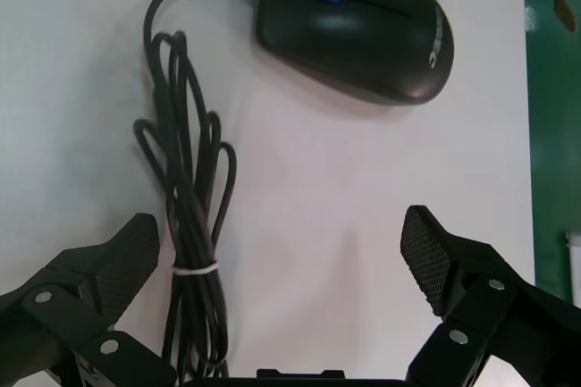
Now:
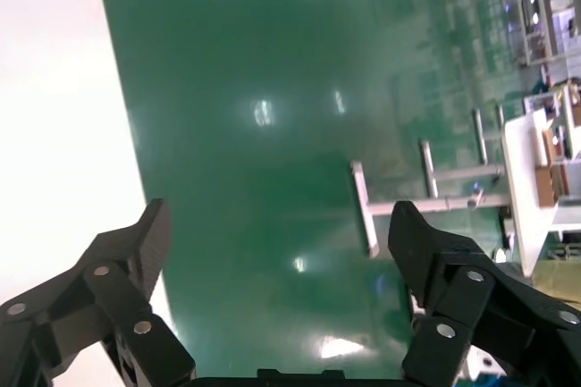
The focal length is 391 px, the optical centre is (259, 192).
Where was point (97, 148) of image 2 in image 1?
[498, 177]
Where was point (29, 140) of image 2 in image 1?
[448, 158]
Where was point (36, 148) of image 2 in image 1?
[452, 168]
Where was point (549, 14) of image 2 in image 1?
out of view
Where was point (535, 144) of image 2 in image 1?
out of view
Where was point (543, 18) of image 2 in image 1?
out of view
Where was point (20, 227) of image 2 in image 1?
hidden
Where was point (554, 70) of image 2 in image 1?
out of view
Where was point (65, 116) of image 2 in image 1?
[479, 137]
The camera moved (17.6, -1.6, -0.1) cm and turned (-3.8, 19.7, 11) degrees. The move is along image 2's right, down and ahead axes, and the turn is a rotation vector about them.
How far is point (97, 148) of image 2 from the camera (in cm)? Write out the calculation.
In image 1: (498, 177)
Lens distortion: small
Corrected for the turn = (498, 177) rotated by (3.8, -19.7, -11) degrees = (334, 126)
Disparity in x = 334 - 97 = 237 px
Pixels from centre = 334 - 259 = 75 px
Depth = (focal length * move right - pixels from centre * move ahead) / disparity = (391 * 17.6 - 75 * (-0.1)) / 237 = (6881.6 - (-7.5)) / 237 = 6889.1 / 237 = 29.1 cm
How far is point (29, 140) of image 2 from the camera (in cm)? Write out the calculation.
In image 1: (448, 158)
Lens distortion: small
Corrected for the turn = (448, 158) rotated by (3.8, -19.7, -11) degrees = (291, 116)
Disparity in x = 291 - 29 = 262 px
Pixels from centre = 291 - 259 = 32 px
Depth = (focal length * move right - pixels from centre * move ahead) / disparity = (391 * 17.6 - 32 * (-0.1)) / 262 = (6881.6 - (-3.2)) / 262 = 6884.8 / 262 = 26.3 cm
